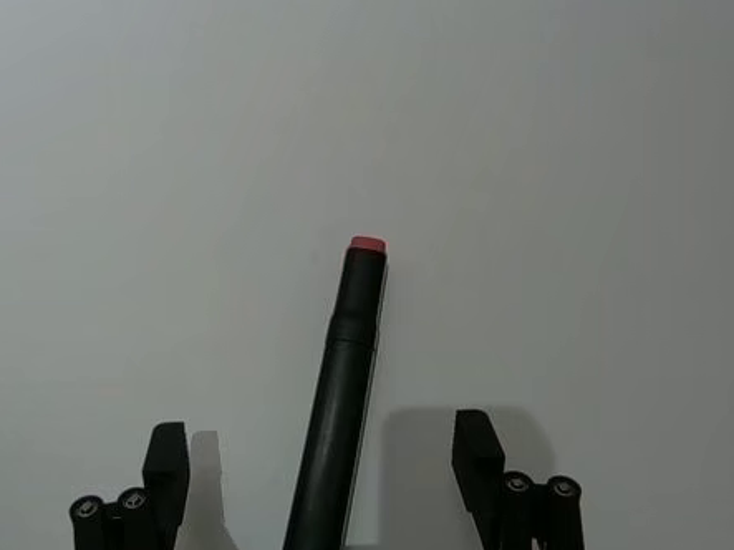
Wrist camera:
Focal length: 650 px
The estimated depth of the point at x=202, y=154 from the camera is 25 cm.
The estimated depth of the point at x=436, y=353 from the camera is 23 cm.
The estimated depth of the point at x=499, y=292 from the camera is 24 cm.
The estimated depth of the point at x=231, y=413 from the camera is 21 cm.
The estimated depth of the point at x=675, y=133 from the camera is 27 cm.
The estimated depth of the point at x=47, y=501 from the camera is 20 cm.
